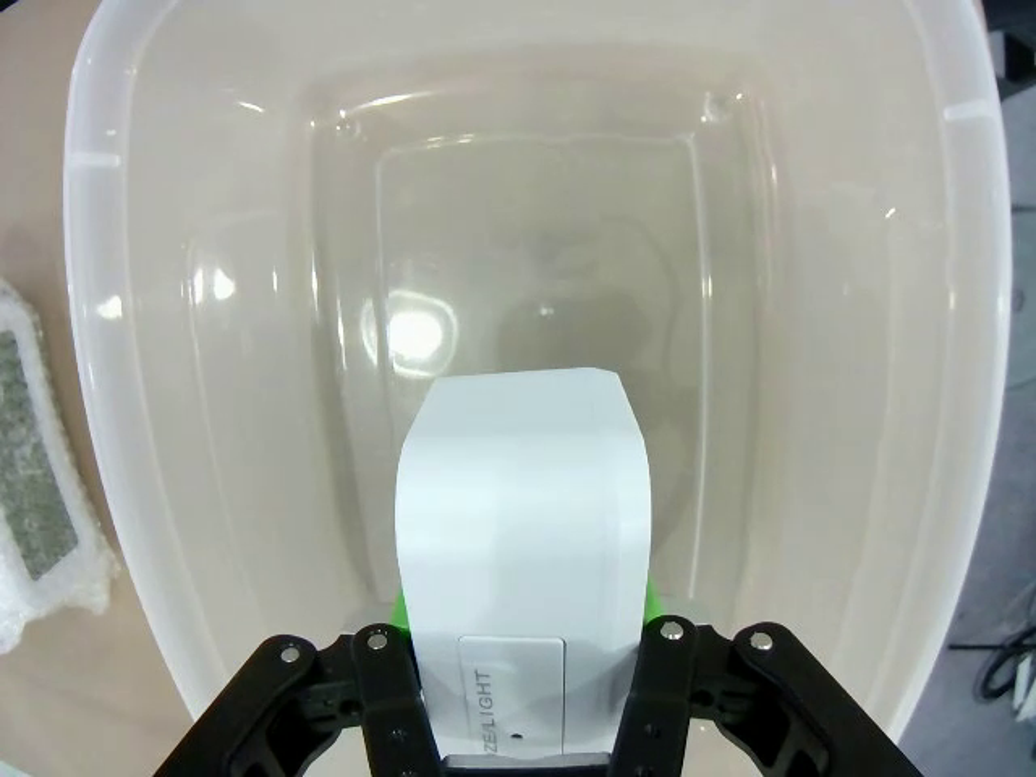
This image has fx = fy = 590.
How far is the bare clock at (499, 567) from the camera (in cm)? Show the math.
Actual span ≈ 4.2 cm
Endpoints: (399, 567), (648, 567)
Span in the image = 648 - 399 = 249 px
Depth = focal length * actual span / span in the image = 590 * 4.2 / 249 = 10.0 cm
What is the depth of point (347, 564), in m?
0.24
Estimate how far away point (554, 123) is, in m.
0.19
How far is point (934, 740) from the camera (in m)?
1.41
